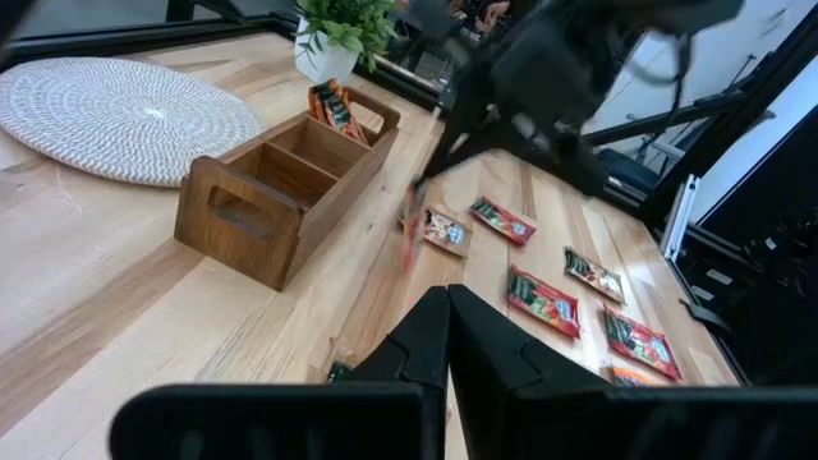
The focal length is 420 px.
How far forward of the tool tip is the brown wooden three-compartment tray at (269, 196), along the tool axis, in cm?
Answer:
around 13.3 cm
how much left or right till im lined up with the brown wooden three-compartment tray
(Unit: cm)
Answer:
9.2 cm to the left
